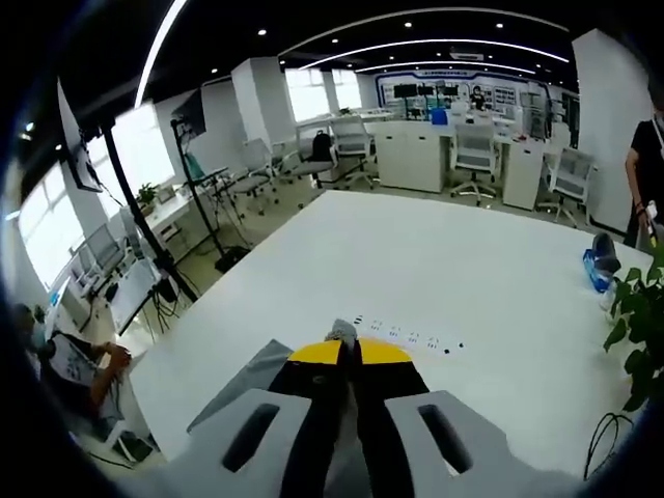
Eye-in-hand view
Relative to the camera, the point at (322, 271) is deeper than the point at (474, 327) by 0.23 m.
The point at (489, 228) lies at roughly 0.62 m from the camera.
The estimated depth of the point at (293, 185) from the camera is 3.48 m.
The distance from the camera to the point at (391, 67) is 5.20 m.
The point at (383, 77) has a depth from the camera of 5.52 m.
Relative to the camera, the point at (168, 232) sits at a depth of 3.07 m.
